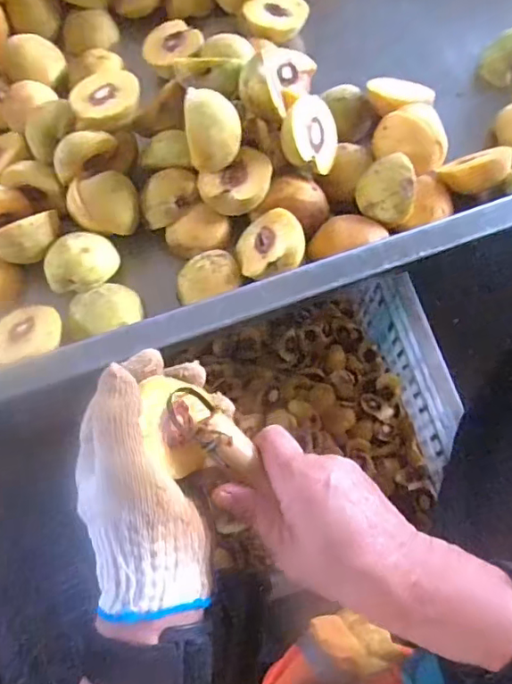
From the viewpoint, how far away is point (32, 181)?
17.73 inches

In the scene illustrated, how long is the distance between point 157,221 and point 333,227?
0.145m

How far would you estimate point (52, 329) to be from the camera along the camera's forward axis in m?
0.403

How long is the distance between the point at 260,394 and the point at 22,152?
36.6 centimetres

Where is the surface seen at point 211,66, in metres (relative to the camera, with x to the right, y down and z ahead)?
(-0.037, -0.229, 0.444)

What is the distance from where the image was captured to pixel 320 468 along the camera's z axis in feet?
0.917

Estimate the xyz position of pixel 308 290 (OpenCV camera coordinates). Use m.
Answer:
(0.039, -0.039, 0.402)

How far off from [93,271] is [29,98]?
7.40 inches

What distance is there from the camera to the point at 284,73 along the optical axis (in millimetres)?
499

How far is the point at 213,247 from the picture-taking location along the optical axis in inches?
17.87

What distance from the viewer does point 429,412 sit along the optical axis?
58.9 cm

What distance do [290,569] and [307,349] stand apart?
474mm

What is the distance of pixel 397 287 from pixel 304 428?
0.620 ft

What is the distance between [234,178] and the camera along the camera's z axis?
0.437 meters

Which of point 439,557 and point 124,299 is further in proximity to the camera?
point 124,299

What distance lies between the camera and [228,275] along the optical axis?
43.0cm

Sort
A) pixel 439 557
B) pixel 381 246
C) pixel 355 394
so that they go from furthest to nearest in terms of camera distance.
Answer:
pixel 355 394 → pixel 381 246 → pixel 439 557

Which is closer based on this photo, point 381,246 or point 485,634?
point 485,634

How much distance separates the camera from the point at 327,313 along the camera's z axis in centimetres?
77.3

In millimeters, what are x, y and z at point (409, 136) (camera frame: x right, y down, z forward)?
(129, -172, 446)

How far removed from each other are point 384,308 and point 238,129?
1.013 feet

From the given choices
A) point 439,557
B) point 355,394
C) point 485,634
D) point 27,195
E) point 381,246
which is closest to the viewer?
point 485,634
